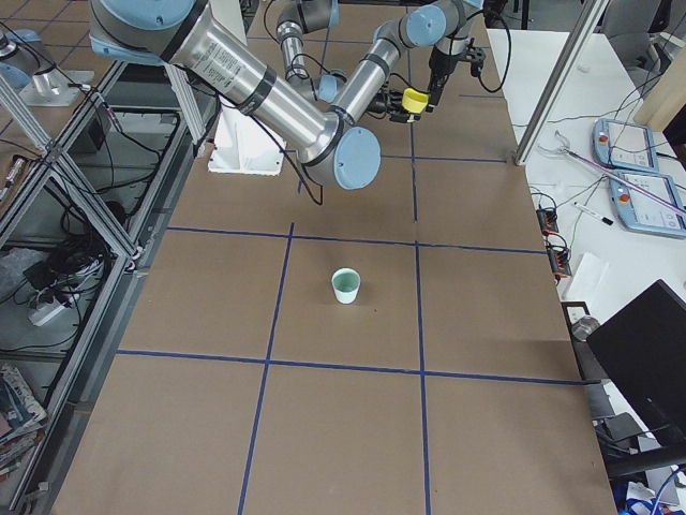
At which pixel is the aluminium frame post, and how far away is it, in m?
(580, 39), 1.054 m
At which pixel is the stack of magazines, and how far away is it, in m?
(21, 416), 1.521 m
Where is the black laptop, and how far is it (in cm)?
(641, 349), 82.7 cm
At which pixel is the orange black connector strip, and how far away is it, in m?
(558, 258), 1.283 m
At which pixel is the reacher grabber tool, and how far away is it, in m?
(614, 175), 1.522 m
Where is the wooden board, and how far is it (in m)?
(666, 99), 1.595 m
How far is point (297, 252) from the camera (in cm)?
122.1
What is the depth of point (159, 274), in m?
1.173
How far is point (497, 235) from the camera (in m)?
1.263
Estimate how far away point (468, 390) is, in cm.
98.1
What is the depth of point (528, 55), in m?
2.073
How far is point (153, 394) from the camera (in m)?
0.978
